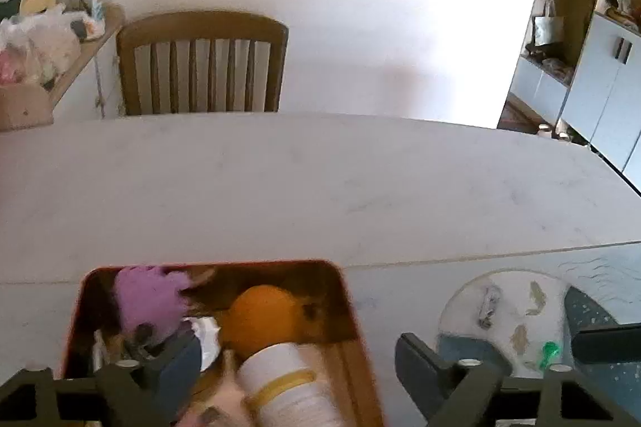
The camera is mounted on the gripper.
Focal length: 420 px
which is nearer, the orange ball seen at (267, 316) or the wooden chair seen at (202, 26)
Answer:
The orange ball is nearer.
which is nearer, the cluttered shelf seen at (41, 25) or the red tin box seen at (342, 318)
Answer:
The red tin box is nearer.
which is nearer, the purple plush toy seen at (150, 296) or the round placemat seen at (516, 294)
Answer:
The purple plush toy is nearer.
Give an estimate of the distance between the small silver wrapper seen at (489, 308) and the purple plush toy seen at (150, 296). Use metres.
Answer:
Around 0.293 metres.
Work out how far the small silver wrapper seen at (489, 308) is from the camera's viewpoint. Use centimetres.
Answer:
The camera is 35.9 centimetres from the small silver wrapper seen at (489, 308).
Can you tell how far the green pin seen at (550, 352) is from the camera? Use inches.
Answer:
About 12.4 inches from the camera.
